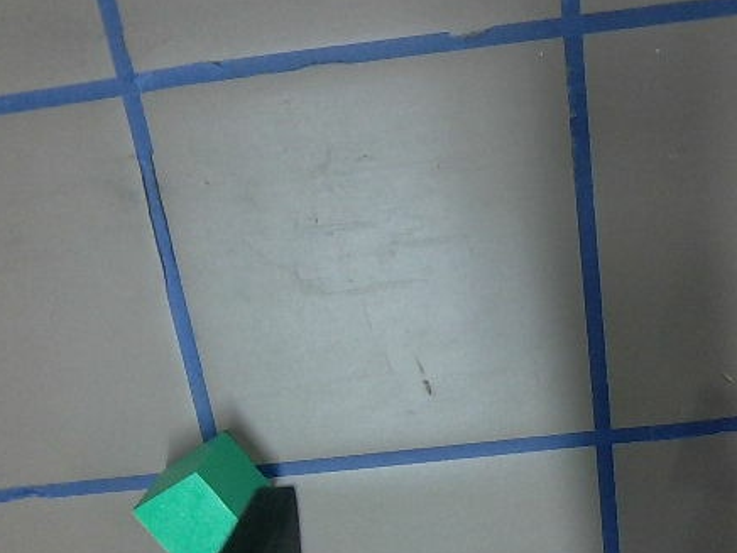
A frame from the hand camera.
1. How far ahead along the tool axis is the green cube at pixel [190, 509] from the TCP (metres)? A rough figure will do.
0.25 metres
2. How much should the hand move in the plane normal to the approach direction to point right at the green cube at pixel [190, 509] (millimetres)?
178 millimetres to the left, 132 millimetres down
